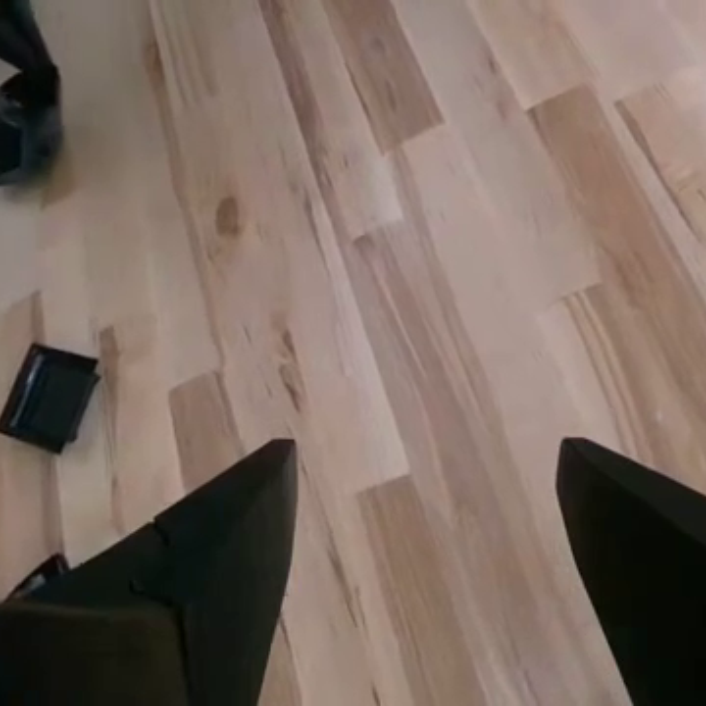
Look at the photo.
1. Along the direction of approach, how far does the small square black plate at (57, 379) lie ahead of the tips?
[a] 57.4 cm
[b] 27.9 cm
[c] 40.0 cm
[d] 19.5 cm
[b] 27.9 cm
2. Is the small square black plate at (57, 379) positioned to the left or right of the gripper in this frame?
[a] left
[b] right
[a] left
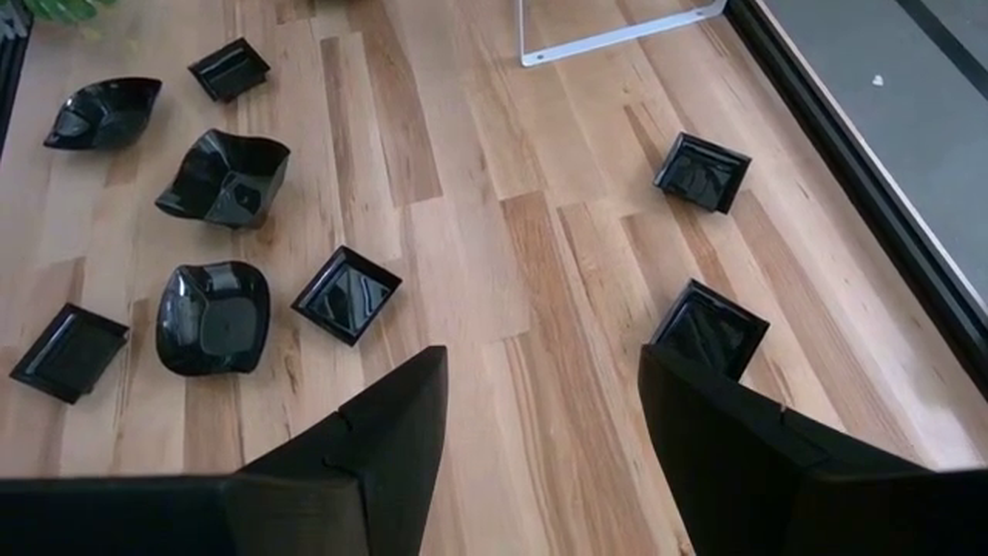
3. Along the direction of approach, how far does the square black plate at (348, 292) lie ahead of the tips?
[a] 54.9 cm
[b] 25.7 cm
[b] 25.7 cm
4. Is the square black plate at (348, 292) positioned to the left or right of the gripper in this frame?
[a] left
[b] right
[a] left
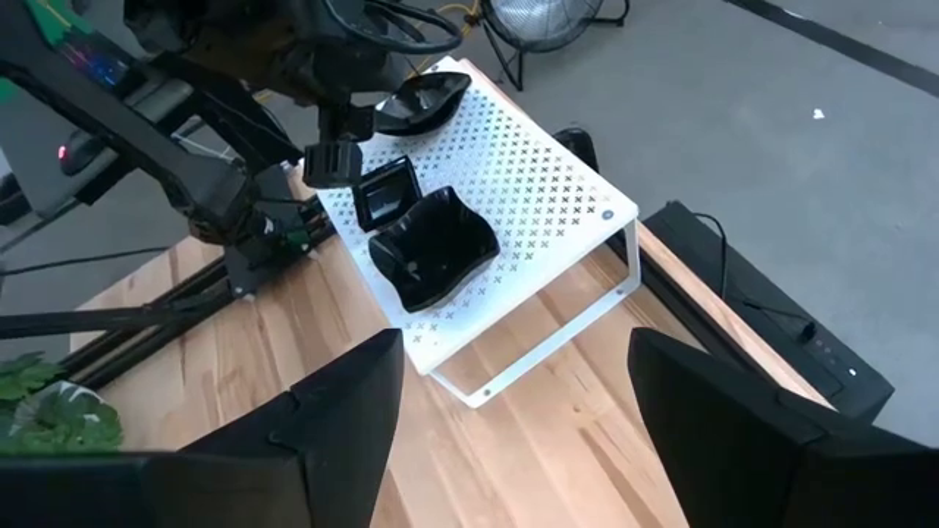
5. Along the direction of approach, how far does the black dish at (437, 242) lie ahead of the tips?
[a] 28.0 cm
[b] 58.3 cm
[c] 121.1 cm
[a] 28.0 cm
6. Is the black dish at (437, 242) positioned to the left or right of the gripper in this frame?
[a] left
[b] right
[a] left
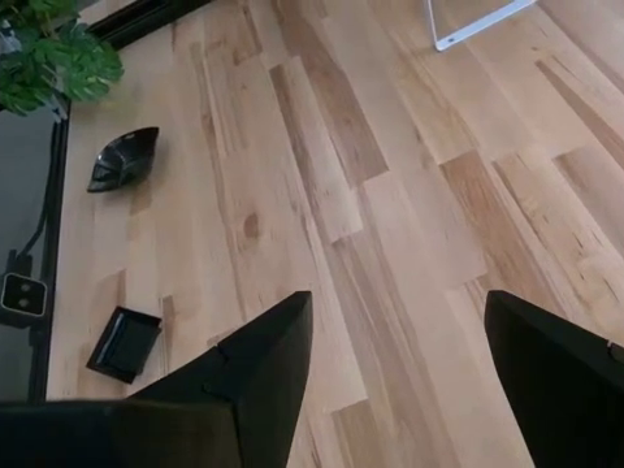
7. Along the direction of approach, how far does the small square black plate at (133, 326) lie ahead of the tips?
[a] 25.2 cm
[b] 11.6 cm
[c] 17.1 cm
[a] 25.2 cm
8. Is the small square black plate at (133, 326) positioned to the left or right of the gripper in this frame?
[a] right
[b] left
[b] left
